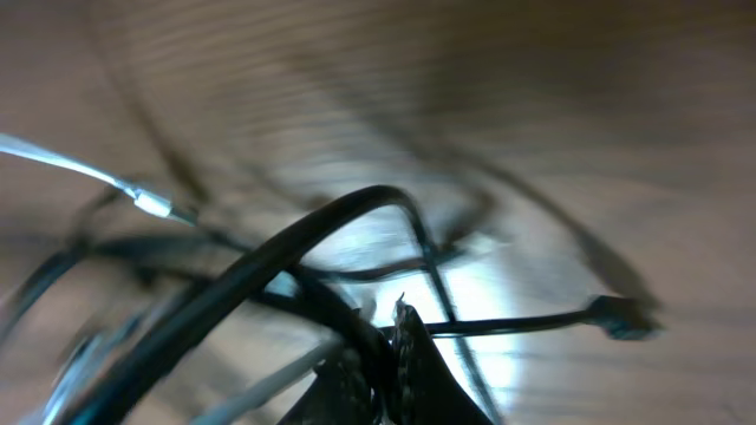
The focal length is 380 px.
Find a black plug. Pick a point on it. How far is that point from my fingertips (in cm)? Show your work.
Where the fingertips would meet: at (373, 351), depth ≈ 9.5 cm
Black plug: at (618, 314), depth ≈ 15.1 cm
Forward = object depth - fingertip depth = 15.1 - 9.5 = 5.6 cm
Right of the fingertips ≈ 9.7 cm
Down from the fingertips ≈ 0.6 cm
Straight-line distance = √(forward² + right² + down²) = √(5.6² + 9.7² + 0.6²) = 11.2 cm
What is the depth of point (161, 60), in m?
0.16
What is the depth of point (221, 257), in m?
0.18
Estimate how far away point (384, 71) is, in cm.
14.4
